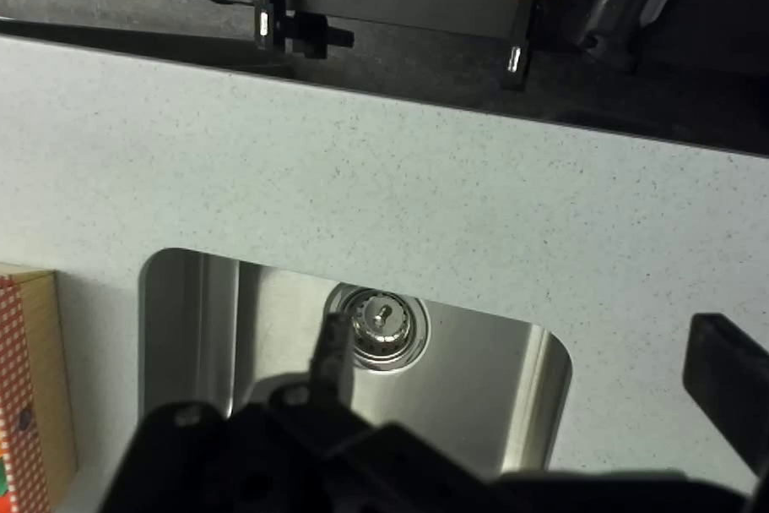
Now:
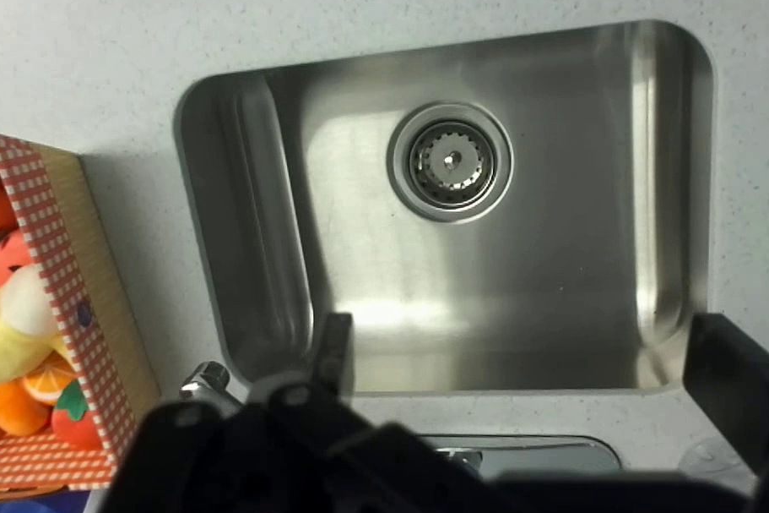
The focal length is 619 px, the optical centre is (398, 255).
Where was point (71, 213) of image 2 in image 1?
[34, 329]
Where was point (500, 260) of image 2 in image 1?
[399, 411]
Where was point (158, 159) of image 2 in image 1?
[120, 294]
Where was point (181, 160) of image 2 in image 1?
[140, 300]
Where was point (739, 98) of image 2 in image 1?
[585, 400]
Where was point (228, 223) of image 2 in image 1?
[171, 340]
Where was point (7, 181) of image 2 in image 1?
out of view
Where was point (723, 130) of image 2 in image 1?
[568, 418]
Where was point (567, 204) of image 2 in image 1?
[464, 385]
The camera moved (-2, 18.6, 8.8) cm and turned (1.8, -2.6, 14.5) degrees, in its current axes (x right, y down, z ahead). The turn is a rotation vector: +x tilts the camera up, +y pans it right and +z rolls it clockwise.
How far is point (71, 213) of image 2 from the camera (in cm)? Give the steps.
In image 1: (34, 329)
Lens distortion: small
Corrected for the turn = (34, 329) rotated by (-1.8, 2.6, -14.5) degrees = (100, 430)
Disparity in y = 430 − 213 = 217 px
Pixels from centre = 430 − 255 = 175 px
Depth = (focal length × move down − pixels from centre × move ahead) / disparity = (619 × 18.6 − 175 × 8.8) / 217 = (11513.4 − 1540) / 217 = 9973.4 / 217 = 46.0 cm
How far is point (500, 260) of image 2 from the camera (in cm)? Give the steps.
In image 1: (399, 411)
Lens distortion: small
Corrected for the turn = (399, 411) rotated by (-1.8, 2.6, -14.5) degrees = (469, 423)
Disparity in y = 423 − 260 = 163 px
Pixels from centre = 423 − 255 = 168 px
Depth = (focal length × move down − pixels from centre × move ahead) / disparity = (619 × 18.6 − 168 × 8.8) / 163 = (11513.4 − 1478.4) / 163 = 10035 / 163 = 61.6 cm
